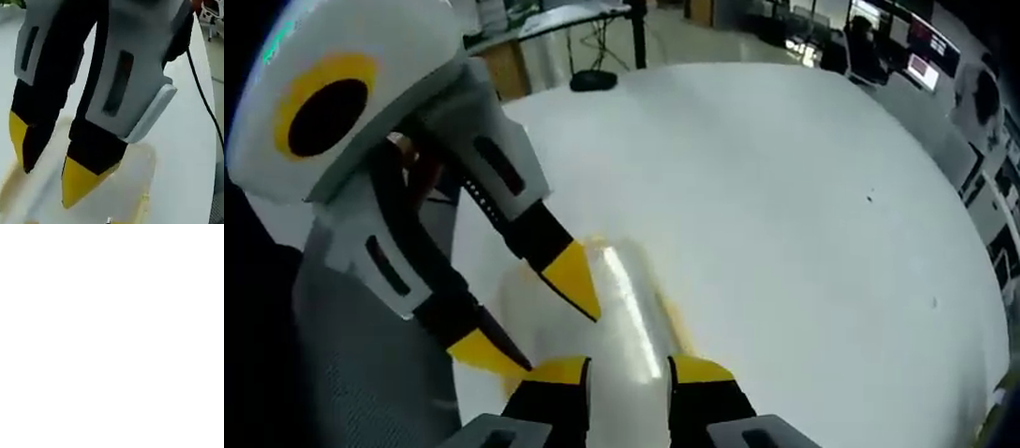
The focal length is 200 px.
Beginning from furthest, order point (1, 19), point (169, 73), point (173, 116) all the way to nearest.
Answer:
point (1, 19) > point (169, 73) > point (173, 116)

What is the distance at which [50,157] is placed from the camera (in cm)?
24.4

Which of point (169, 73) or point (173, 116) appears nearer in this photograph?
point (173, 116)

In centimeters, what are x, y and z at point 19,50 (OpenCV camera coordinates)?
(-5.5, -3.8, 10.8)

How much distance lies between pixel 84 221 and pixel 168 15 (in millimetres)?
208

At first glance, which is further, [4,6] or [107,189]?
[4,6]

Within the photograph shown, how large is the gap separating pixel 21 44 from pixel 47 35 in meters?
0.02

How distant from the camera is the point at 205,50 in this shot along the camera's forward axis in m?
0.49

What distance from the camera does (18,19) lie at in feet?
1.80

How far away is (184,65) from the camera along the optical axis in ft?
1.38

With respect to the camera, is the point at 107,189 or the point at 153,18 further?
the point at 107,189

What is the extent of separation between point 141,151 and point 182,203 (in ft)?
0.29

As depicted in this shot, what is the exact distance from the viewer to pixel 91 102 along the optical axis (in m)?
0.09

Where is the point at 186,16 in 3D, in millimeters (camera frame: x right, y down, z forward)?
(30, -38, 68)

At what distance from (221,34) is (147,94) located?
10.514ft

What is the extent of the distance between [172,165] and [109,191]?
9.3 centimetres

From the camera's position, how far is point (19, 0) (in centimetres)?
50.5

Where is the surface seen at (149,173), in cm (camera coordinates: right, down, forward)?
(4.9, 7.6, 24.4)

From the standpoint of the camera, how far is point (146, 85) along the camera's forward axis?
75 mm

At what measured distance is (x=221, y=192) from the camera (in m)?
0.25

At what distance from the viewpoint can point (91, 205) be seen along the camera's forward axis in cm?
20.8

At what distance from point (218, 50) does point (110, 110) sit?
269.9 centimetres

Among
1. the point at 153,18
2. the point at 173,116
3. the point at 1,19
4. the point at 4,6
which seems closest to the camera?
the point at 153,18
